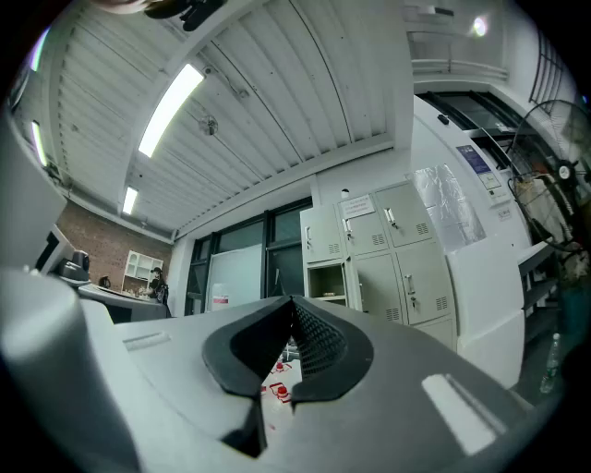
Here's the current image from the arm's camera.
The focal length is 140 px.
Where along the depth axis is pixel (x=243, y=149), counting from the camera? About 1630 millimeters
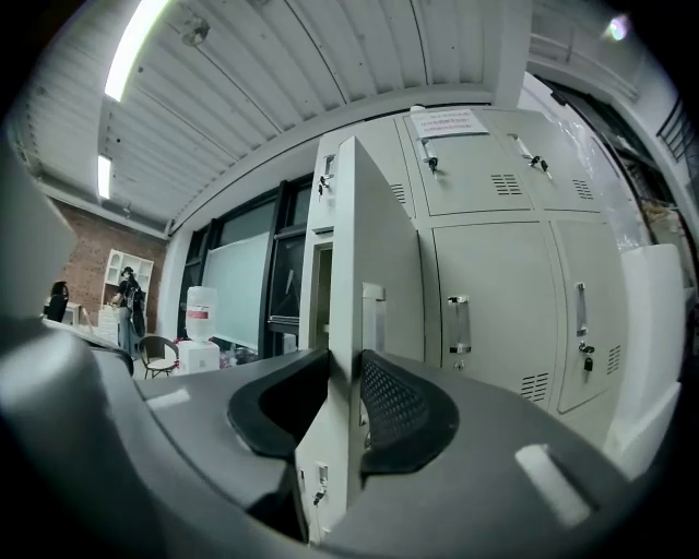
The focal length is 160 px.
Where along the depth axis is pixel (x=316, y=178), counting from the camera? About 479 millimeters
